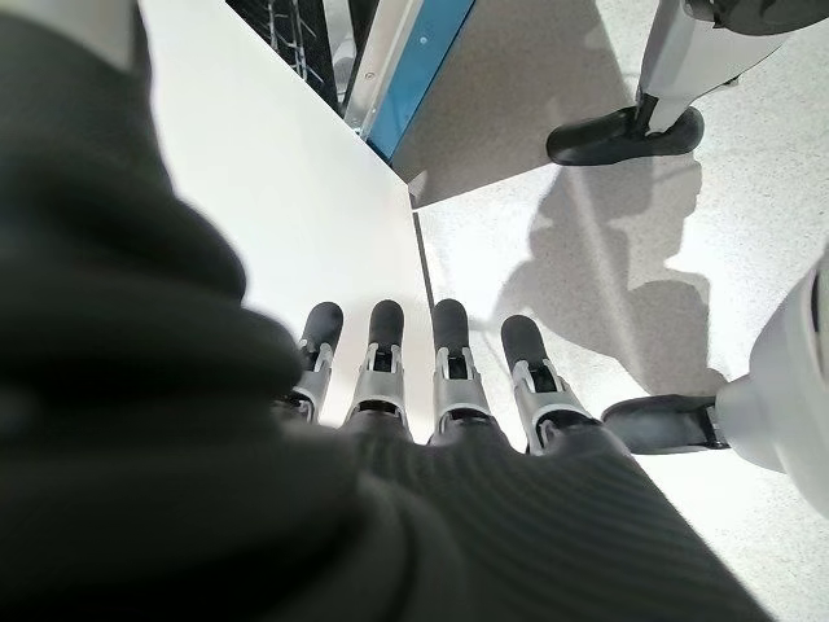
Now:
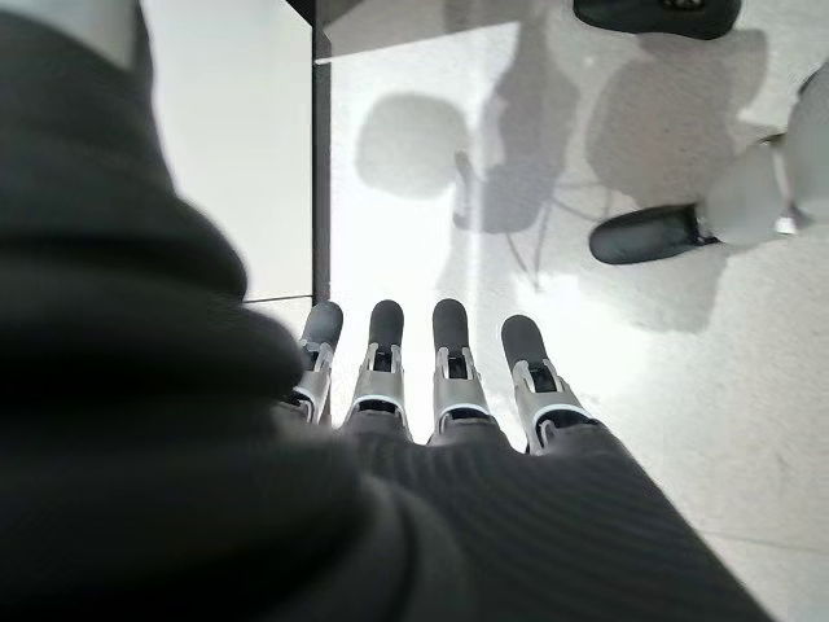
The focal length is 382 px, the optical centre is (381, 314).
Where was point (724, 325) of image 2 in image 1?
out of view
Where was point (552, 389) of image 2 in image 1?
on the gripper
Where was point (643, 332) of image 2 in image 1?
out of view
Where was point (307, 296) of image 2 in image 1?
hidden
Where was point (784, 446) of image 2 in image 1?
out of view
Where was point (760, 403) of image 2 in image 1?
out of view
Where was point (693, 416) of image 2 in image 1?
out of view
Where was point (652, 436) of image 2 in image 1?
out of view
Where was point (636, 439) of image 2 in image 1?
out of view
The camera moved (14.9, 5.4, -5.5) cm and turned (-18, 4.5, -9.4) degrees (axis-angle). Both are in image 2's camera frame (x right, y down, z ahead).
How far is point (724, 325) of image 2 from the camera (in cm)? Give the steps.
Match in image 1: out of view, so can't triangulate
Depth by eye ≈ 44.6 cm
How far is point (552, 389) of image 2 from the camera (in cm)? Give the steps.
Match in image 1: it moves with the camera, so can't triangulate
Depth by eye ≈ 9.8 cm
